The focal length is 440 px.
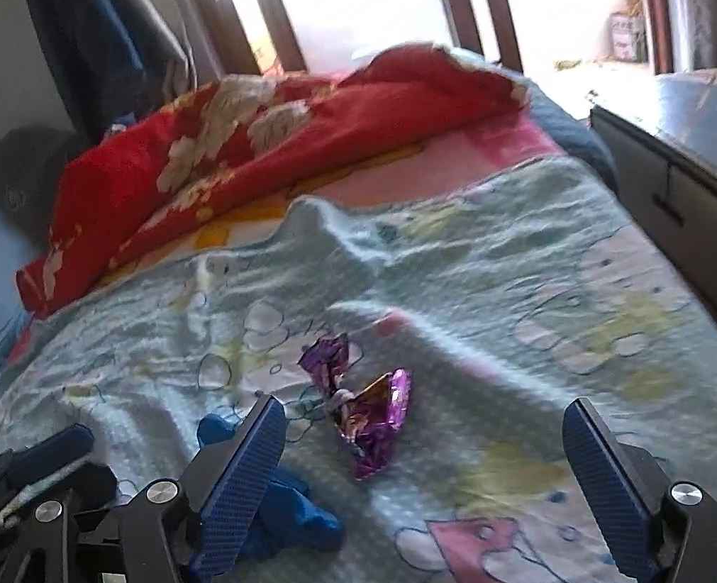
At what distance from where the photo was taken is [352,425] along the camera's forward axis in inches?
7.76

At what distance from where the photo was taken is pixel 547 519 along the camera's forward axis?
0.146 meters

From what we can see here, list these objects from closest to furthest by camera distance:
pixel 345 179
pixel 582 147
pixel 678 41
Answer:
1. pixel 345 179
2. pixel 582 147
3. pixel 678 41

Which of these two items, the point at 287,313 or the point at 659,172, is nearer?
the point at 287,313

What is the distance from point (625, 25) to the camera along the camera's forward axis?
196.3 centimetres

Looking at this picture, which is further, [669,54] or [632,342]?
[669,54]

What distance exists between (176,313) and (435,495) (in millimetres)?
292

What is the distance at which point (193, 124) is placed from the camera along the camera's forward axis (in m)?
0.624

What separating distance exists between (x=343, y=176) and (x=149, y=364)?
28.2cm

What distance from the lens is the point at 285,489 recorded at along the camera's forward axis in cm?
17.6

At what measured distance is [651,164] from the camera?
651mm

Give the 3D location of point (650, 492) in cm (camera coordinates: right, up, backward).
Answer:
(5.5, -4.0, -6.4)

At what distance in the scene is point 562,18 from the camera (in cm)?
196.0

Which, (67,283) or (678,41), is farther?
(678,41)

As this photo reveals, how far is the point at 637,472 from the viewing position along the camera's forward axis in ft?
0.231

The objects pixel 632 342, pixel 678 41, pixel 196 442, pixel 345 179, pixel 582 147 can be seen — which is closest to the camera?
pixel 632 342

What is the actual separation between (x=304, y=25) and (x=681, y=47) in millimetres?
1469

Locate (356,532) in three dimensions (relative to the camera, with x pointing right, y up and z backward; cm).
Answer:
(-0.4, -10.6, -17.2)

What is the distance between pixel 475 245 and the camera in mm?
292

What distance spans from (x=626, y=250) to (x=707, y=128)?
0.604 meters

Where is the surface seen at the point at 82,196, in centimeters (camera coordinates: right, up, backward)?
(-42.2, 13.9, -55.0)

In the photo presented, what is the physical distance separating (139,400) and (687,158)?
0.787m

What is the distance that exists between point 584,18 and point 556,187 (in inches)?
104.29
